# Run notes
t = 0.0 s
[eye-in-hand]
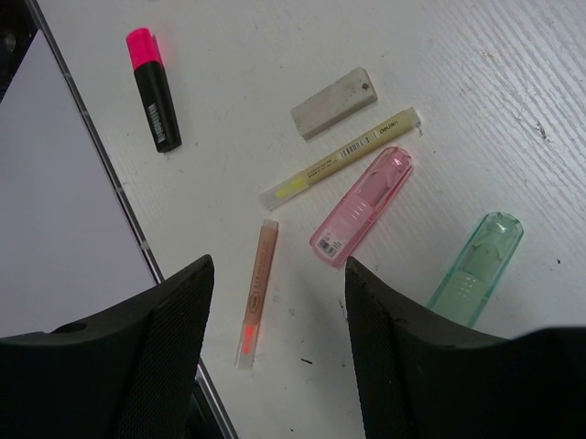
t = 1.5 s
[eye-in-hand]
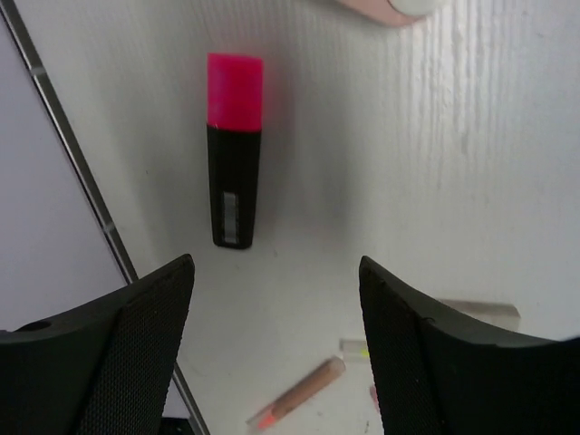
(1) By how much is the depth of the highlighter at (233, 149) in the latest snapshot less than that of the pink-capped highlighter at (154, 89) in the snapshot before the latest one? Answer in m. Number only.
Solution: 0.124
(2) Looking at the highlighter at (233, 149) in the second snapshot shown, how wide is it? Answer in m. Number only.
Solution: 0.026
